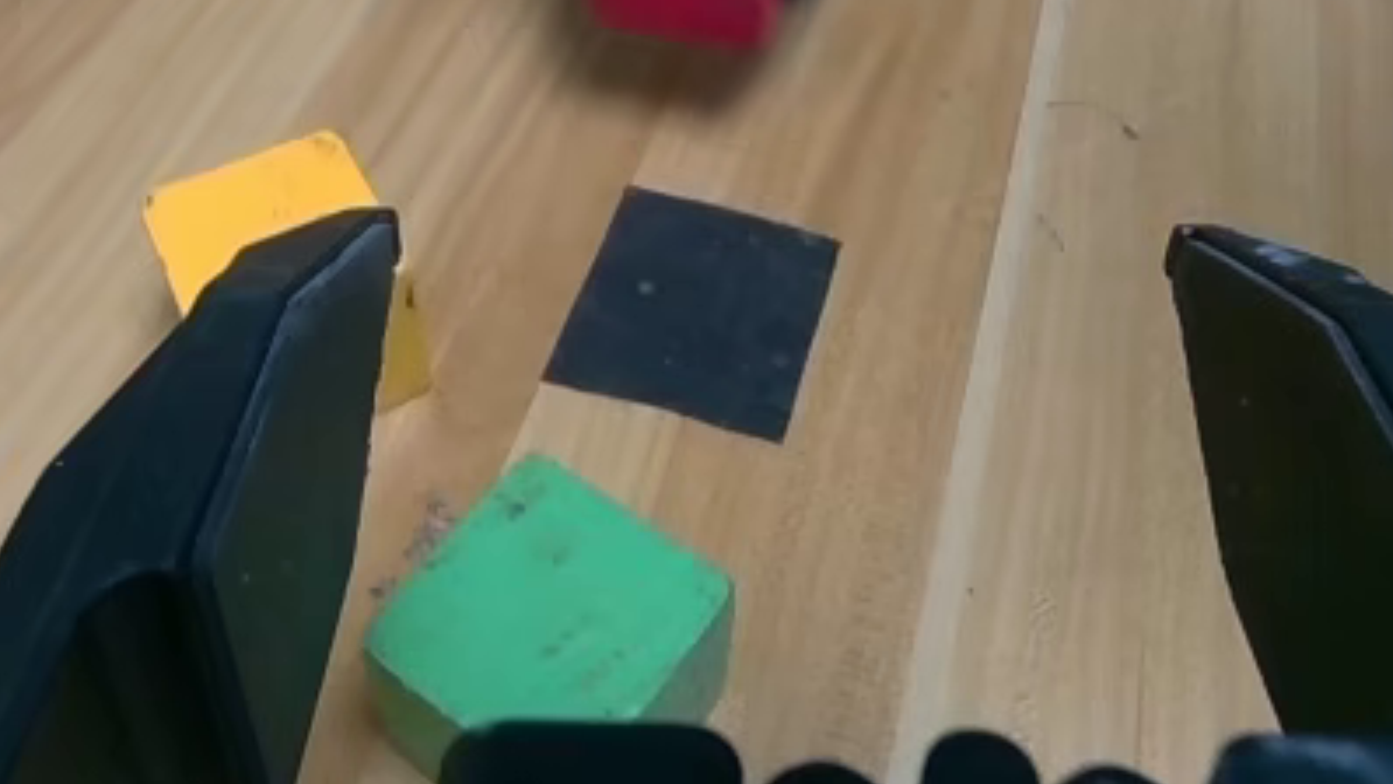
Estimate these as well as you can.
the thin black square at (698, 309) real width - 48 millimetres
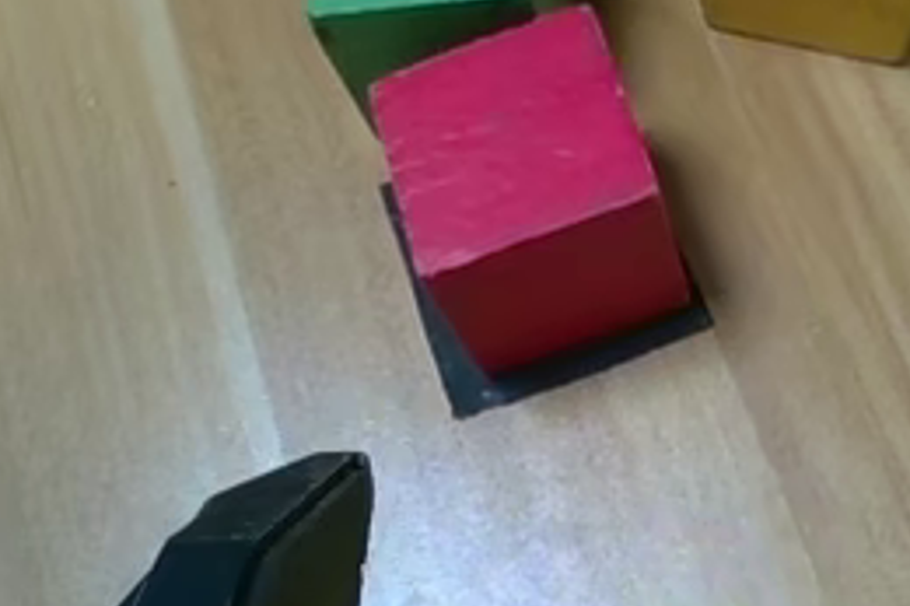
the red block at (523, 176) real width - 39 millimetres
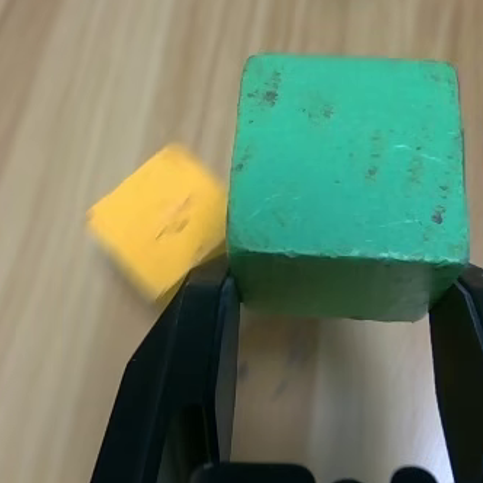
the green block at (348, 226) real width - 38 millimetres
